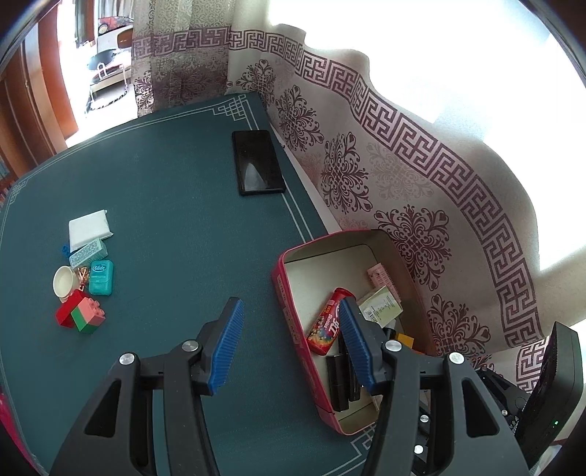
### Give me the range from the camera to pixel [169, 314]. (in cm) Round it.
About 25 centimeters

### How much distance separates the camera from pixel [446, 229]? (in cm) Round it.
About 23 centimeters

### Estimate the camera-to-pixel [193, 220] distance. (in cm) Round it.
About 31 centimeters

